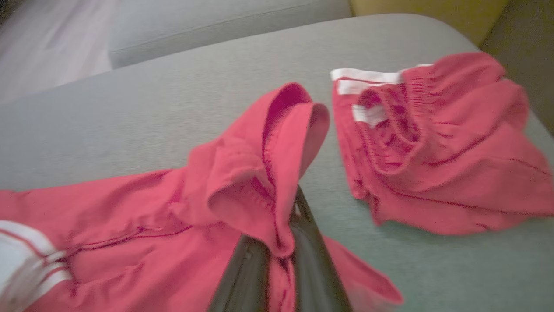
Prompt: Quick one: the spot at pixel [76, 185] or the spot at pixel [471, 174], which is farther out from the camera?
Response: The spot at pixel [76, 185].

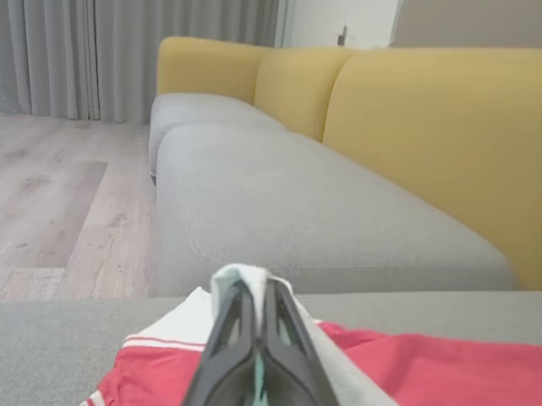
Prompt: Quick one: the spot at pixel [224, 138] or the spot at pixel [479, 330], which is farther out from the camera?
Response: The spot at pixel [224, 138].

